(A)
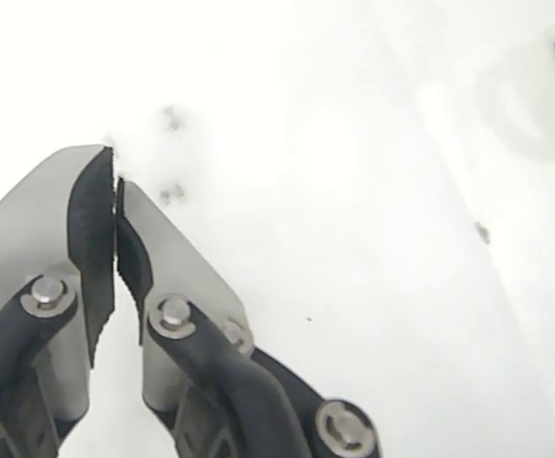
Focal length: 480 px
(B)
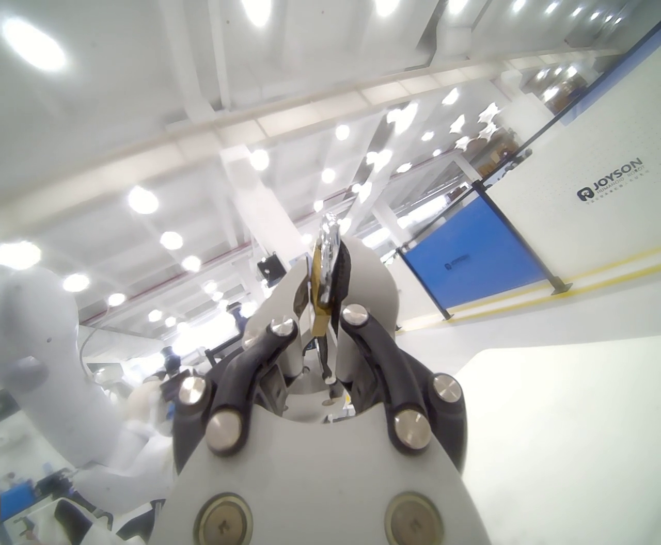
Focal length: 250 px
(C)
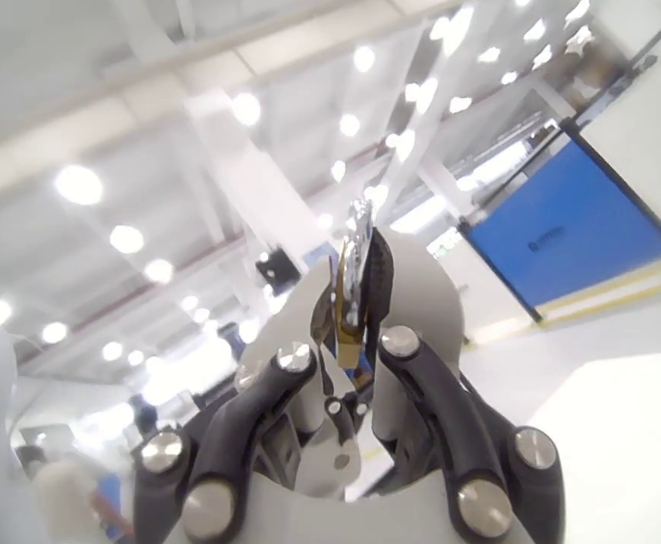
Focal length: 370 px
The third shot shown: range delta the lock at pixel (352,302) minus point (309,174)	-450.4 cm
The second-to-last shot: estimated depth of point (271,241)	241.0 cm
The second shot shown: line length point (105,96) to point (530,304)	414.4 cm
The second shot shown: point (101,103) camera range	203.4 cm
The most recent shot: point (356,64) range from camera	344.2 cm
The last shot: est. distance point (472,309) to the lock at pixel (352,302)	425.8 cm
